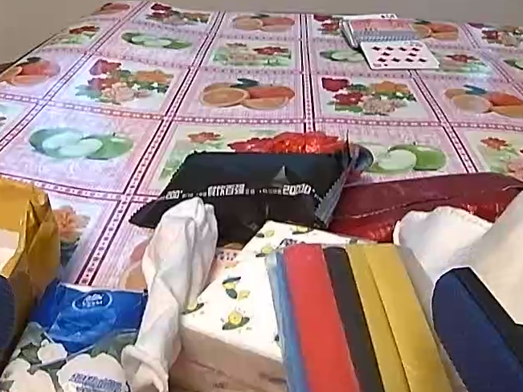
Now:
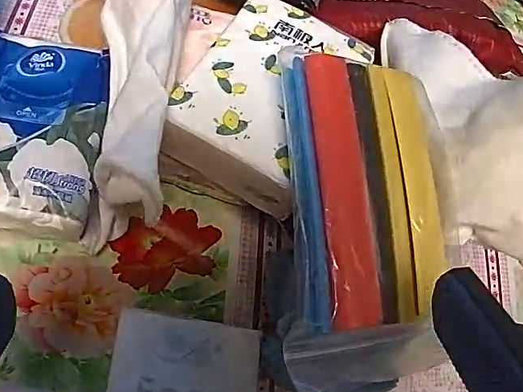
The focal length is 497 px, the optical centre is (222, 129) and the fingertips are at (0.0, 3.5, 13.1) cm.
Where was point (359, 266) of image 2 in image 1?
out of view
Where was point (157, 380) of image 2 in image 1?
out of view
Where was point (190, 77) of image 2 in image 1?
[204, 293]
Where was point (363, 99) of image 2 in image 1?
[341, 270]
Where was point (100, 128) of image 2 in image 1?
[134, 342]
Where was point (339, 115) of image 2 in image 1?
[315, 286]
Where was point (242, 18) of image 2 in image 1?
[252, 244]
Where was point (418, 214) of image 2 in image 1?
[412, 357]
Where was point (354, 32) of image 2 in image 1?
[367, 237]
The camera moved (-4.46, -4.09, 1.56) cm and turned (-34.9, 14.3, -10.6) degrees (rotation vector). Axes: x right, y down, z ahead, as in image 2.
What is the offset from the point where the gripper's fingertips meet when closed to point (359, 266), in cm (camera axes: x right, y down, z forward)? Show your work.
In image 1: out of view, so can't triangulate
Estimated depth ≈ 12.7 cm
Right of the camera ≈ 3.7 cm
Down from the camera ≈ 3.7 cm
From the fingertips = (right, down, depth) - fingertips = (3.7, 3.7, 12.7) - (0.0, 3.5, 13.1) = (3.7, 0.2, -0.4) cm
If I closed now, would that point be between the fingertips? maybe
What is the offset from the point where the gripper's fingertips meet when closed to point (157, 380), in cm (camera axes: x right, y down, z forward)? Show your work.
In image 1: out of view, so can't triangulate
Estimated depth ≈ 13.8 cm
Right of the camera ≈ -2.0 cm
Down from the camera ≈ 7.7 cm
From the fingertips = (right, down, depth) - fingertips = (-2.0, 7.7, 13.8) - (0.0, 3.5, 13.1) = (-2.0, 4.2, 0.7) cm
If I closed now, would that point be between the fingertips? no
